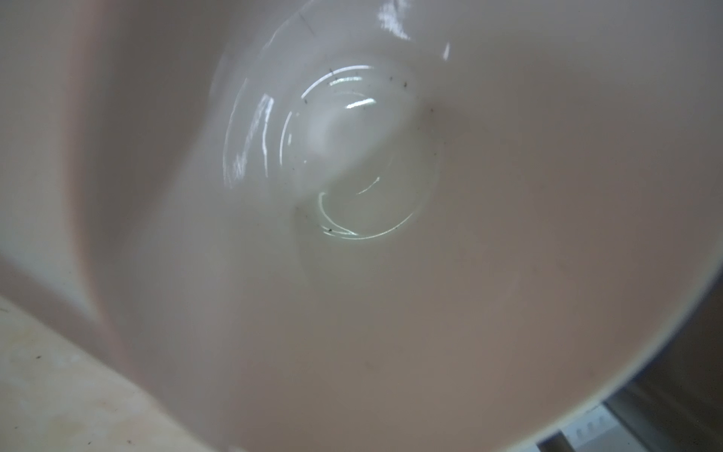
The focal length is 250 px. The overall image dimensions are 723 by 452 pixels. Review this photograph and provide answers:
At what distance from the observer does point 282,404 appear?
0.068 m

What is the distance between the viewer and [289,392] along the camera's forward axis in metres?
0.073

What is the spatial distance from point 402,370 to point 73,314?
0.500 ft

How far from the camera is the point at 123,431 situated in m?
0.149

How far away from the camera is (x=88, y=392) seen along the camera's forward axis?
13.6 cm

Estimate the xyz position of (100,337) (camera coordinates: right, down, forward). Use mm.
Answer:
(-127, 54, 126)

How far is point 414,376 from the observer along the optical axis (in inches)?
3.07

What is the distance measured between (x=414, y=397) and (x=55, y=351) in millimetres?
174

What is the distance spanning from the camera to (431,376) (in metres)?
0.100

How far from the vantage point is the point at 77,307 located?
0.116 metres

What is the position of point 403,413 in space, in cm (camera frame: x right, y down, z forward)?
(1.5, 5.5, 7.7)

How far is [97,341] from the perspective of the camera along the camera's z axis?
0.414ft

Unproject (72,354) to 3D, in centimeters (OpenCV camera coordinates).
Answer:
(-14.2, 6.2, 12.6)

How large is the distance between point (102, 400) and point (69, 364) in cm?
2.7

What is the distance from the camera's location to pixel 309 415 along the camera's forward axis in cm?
8.8
